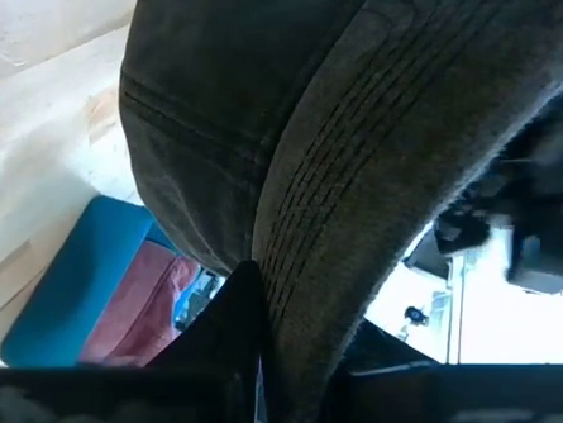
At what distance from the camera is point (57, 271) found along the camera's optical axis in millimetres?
342

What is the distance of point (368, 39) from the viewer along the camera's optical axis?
77 mm

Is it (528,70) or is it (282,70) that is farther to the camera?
(282,70)

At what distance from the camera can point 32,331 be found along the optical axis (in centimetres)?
32.4

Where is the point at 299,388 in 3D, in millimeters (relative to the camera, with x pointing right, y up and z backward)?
(3, -31, -71)

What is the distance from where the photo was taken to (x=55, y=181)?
308mm

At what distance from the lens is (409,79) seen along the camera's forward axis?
0.070m

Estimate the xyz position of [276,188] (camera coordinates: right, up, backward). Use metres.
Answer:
(-0.001, 0.005, -0.088)

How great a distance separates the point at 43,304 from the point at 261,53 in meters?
0.329

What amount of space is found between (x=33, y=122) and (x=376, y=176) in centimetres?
27.2

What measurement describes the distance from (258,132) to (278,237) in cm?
3.0

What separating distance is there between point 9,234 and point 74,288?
0.077 metres

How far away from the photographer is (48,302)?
333 mm

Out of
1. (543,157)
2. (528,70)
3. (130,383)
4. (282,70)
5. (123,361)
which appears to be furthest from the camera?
(123,361)

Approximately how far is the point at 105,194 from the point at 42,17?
0.183m

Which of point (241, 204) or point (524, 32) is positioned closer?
point (524, 32)

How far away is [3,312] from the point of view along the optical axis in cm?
30.7

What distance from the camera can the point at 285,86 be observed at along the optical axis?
9.6 centimetres

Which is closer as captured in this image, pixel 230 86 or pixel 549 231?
pixel 230 86

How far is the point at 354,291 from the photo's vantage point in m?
0.068

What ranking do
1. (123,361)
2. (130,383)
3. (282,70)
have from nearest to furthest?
(130,383), (282,70), (123,361)

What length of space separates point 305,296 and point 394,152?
29 mm

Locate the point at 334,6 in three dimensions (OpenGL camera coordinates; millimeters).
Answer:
(11, 44, -90)
